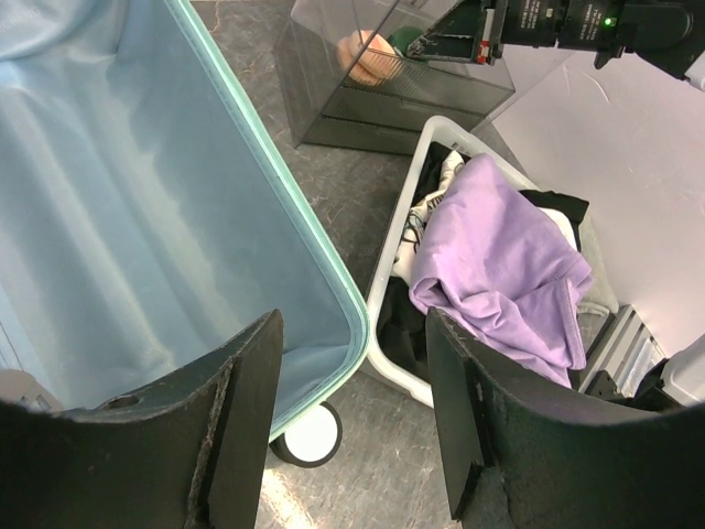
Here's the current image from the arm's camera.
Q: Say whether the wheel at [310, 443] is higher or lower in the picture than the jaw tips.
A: In the picture, the wheel at [310, 443] appears lower than the jaw tips.
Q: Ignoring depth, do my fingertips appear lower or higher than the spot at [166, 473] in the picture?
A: In the picture, the fingertips appear higher than the spot at [166, 473].
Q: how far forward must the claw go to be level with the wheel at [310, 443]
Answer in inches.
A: Approx. 1.2 in.
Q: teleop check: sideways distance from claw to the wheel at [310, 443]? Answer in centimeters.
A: Roughly 3.8 cm to the left.
